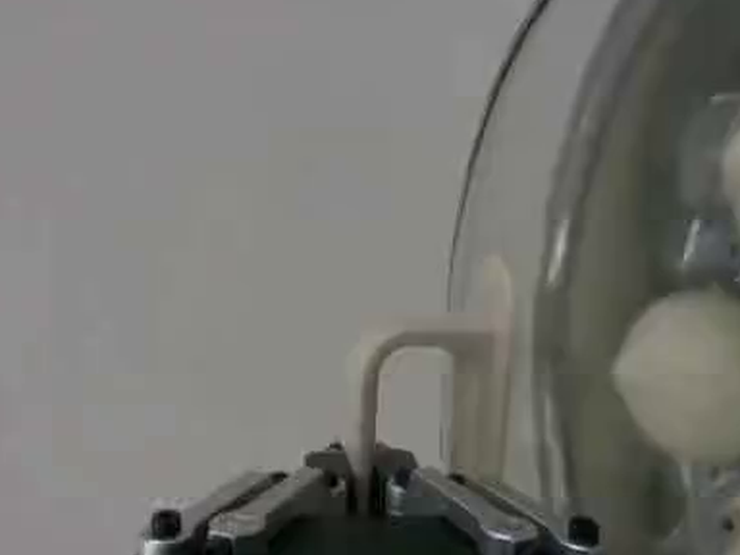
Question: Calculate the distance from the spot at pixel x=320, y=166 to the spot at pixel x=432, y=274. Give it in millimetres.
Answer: 120 millimeters

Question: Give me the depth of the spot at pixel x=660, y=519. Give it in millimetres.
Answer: 308 millimeters

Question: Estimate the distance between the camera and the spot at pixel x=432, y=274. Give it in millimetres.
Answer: 504 millimeters

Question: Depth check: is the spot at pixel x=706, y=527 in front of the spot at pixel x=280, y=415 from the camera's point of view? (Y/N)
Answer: Y

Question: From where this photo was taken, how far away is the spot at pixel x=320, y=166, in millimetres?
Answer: 481 millimeters

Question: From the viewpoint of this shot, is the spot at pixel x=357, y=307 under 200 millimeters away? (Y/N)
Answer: N

